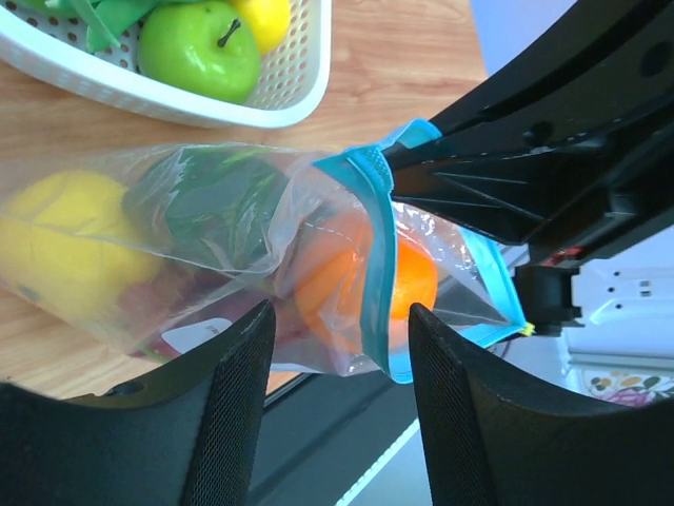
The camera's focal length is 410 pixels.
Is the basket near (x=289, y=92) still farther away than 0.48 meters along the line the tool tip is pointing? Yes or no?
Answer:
No
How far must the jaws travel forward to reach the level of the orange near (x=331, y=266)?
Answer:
1.6 centimeters
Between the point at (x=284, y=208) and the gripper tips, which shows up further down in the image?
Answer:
The gripper tips
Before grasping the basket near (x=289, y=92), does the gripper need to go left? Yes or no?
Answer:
Yes
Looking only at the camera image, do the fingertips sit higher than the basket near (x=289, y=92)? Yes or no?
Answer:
No
